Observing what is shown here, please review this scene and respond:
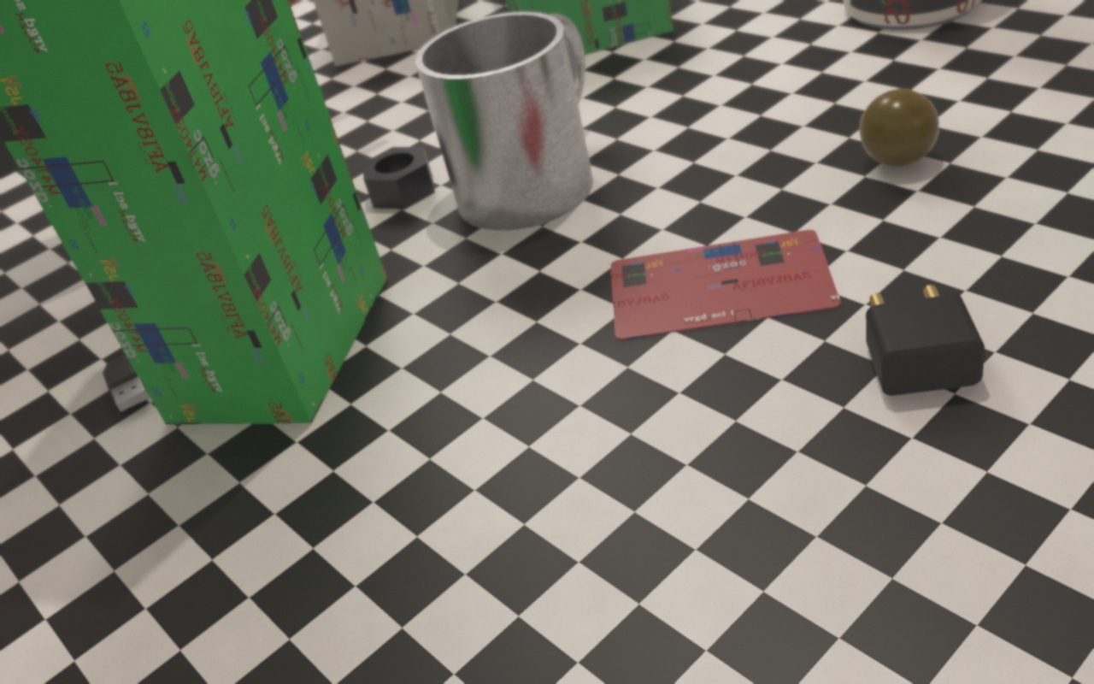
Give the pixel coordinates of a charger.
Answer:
[924, 344]

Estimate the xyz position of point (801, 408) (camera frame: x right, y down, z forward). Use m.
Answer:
(0.086, 0.023, 0.360)

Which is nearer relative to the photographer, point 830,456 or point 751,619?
point 751,619

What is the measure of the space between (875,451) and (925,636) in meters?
0.070

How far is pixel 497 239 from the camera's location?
0.484m

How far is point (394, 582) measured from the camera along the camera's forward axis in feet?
1.100

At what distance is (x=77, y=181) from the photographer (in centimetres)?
35.1

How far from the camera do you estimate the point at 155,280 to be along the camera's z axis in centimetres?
37.2

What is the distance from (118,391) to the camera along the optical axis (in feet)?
1.432

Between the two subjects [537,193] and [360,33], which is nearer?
[537,193]

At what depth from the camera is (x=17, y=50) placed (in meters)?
0.322

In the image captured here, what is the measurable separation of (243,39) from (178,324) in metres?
0.104

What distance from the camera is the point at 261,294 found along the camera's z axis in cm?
37.3

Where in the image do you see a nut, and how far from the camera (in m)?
(398, 178), 0.513 m

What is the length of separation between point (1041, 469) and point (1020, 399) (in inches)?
1.23

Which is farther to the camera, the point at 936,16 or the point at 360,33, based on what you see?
the point at 360,33

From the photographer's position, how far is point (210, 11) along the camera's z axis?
348mm

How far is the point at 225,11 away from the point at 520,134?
0.468 feet

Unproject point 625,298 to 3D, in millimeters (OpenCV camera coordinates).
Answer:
(32, -17, 427)
